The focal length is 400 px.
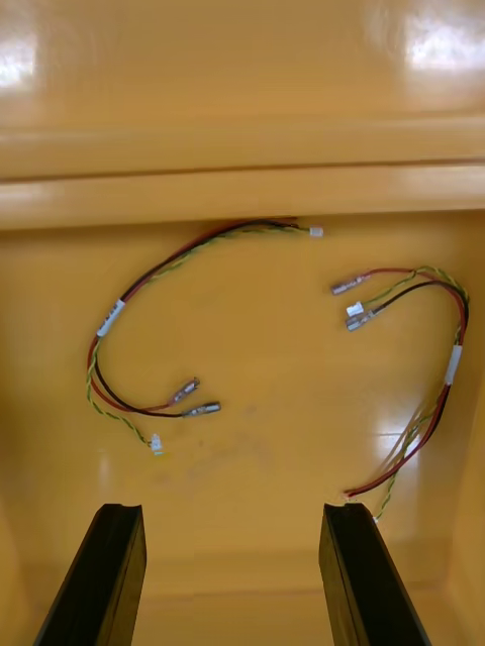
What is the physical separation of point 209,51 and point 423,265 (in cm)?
14.7

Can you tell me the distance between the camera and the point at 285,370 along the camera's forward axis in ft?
0.745

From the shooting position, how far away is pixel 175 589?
0.283m

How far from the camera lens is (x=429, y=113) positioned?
18.5 cm

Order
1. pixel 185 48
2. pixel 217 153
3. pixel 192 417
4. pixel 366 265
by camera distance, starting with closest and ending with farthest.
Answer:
pixel 217 153, pixel 185 48, pixel 366 265, pixel 192 417

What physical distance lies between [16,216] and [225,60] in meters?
0.115

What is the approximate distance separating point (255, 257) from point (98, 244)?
79 millimetres

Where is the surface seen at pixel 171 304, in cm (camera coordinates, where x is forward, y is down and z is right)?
(21.1, -1.0, -3.3)

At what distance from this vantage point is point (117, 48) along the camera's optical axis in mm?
172

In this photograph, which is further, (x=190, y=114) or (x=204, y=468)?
(x=204, y=468)

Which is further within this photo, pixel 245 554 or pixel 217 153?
pixel 245 554

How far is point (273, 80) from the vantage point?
17.8 cm

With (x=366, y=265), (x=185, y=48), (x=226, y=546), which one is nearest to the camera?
(x=185, y=48)

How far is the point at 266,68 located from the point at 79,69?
0.083 m

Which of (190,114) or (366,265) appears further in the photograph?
(366,265)

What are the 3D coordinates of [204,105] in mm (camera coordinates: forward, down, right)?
(180, -99, -13)

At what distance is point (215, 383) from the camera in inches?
8.96

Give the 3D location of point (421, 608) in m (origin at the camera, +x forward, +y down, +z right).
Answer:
(0.277, 0.201, 0.132)

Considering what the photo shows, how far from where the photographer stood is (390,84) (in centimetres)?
18.1

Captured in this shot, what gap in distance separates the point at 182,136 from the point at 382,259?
0.127m

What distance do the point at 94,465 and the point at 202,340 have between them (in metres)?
0.107

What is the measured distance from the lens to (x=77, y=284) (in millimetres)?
205

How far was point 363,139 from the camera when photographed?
12.9cm
